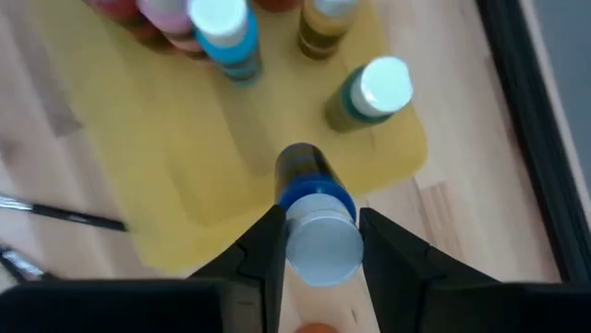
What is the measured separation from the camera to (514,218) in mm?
260

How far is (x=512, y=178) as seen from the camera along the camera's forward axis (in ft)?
0.843

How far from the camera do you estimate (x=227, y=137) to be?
0.793ft

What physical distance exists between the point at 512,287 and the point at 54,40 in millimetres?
310

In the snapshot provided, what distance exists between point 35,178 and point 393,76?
274mm

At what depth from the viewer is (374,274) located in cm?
8.7

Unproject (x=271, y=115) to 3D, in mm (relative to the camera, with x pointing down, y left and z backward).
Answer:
(-43, 20, -243)

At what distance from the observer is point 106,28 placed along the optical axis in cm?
23.2

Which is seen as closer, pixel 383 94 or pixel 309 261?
pixel 309 261

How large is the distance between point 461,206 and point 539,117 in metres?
0.093

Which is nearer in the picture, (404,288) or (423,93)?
(404,288)

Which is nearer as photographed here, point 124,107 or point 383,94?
point 383,94

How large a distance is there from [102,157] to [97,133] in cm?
1.9

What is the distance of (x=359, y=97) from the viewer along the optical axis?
152 mm

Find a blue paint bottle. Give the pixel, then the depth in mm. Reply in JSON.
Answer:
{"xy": [314, 189], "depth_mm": 122}

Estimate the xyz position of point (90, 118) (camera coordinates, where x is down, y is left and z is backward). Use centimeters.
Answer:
(-3.9, 16.2, -23.5)

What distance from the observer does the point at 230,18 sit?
0.142m

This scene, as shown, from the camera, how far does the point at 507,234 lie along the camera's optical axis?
10.26 inches
